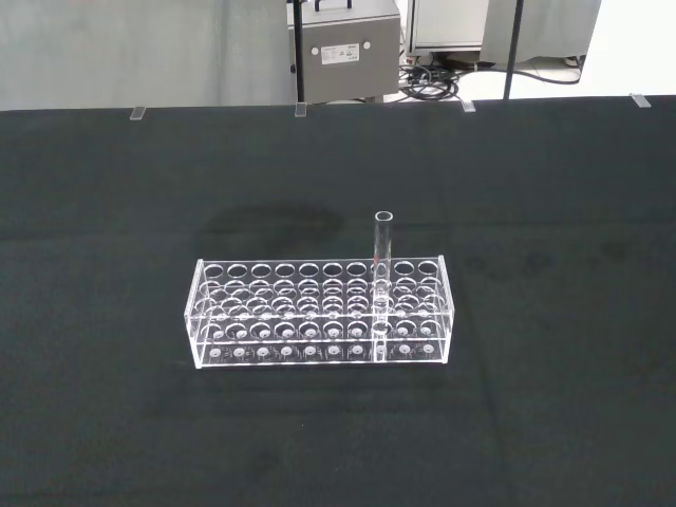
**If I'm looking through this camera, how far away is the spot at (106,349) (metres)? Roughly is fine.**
0.66 m

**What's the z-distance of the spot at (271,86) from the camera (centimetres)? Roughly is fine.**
197 cm

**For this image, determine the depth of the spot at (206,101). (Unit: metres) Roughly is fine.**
1.91 m

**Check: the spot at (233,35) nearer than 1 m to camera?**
No

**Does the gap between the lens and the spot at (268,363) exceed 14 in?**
Yes

